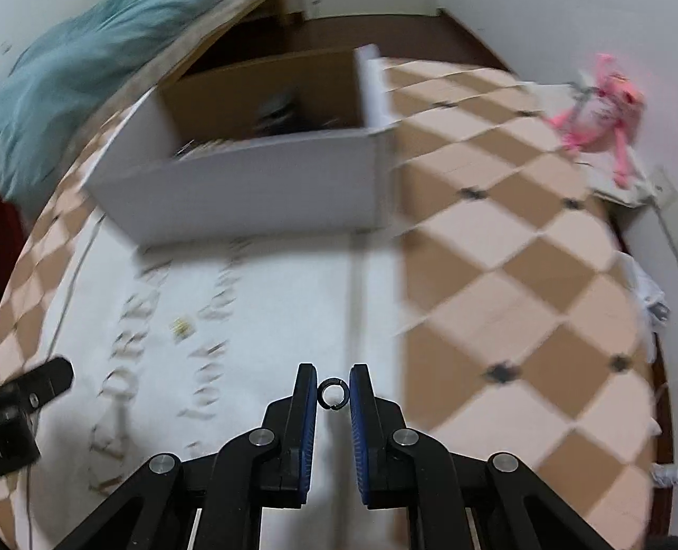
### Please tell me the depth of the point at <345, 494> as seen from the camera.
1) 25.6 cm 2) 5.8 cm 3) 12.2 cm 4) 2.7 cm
3

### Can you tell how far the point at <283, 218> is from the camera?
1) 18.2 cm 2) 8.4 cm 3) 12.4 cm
1

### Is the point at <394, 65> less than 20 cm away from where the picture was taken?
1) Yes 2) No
2

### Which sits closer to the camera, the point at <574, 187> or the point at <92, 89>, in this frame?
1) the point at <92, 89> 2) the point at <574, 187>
2

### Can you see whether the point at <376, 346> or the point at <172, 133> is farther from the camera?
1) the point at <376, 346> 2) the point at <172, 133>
2

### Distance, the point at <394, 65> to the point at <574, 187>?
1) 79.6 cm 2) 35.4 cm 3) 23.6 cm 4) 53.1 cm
3

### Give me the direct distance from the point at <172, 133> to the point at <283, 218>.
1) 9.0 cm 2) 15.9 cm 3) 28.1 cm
2

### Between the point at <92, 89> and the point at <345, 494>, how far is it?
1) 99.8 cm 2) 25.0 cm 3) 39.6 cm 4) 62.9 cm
4

